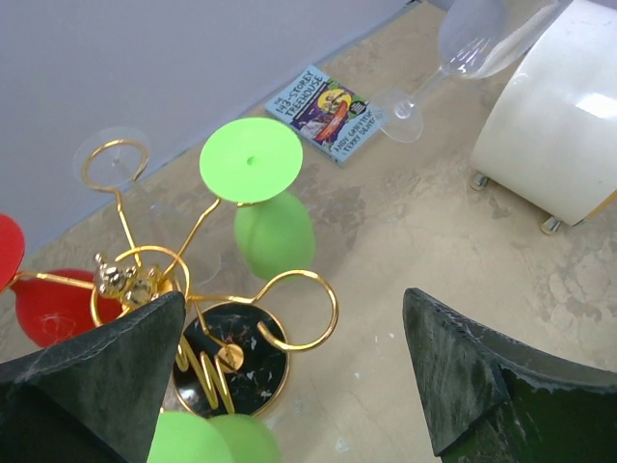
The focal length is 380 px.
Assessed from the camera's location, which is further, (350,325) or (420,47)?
(420,47)

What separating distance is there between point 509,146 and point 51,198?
0.667 m

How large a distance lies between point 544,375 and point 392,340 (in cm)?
46.7

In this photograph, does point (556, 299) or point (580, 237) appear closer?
point (556, 299)

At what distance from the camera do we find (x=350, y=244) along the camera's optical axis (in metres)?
0.581

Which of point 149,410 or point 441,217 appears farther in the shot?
point 441,217

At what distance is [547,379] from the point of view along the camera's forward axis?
2.39 inches

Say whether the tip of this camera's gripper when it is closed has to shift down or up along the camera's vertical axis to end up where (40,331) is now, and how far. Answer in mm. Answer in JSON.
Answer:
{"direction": "down", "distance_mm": 56}

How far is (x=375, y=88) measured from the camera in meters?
0.735

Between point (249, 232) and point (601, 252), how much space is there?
54.1 cm

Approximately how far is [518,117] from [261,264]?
1.163 feet

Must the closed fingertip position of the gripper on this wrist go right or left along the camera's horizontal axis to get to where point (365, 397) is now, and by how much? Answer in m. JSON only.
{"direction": "right", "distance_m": 0.076}

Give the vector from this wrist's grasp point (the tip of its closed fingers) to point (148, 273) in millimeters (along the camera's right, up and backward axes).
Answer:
(-100, 0, -97)

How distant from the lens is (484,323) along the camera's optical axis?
0.518 m

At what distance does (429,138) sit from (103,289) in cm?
60.2

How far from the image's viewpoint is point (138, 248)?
26.1cm

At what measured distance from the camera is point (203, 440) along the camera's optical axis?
193mm

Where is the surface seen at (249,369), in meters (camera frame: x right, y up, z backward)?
(-0.082, -0.174, -0.481)

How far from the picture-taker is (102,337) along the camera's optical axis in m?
0.095

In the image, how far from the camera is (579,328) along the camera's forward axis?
0.509m

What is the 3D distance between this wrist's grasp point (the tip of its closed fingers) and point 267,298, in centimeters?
40.7

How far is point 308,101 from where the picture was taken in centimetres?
69.6

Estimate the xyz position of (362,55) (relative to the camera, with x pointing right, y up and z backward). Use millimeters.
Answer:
(102, 376, -783)

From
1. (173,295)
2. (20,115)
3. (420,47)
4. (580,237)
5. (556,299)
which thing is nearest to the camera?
(173,295)

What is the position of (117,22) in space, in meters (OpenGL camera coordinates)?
(-0.257, 0.277, -0.485)

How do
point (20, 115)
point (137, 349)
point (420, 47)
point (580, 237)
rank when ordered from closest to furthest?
point (137, 349), point (20, 115), point (580, 237), point (420, 47)

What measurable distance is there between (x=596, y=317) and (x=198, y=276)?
572 millimetres
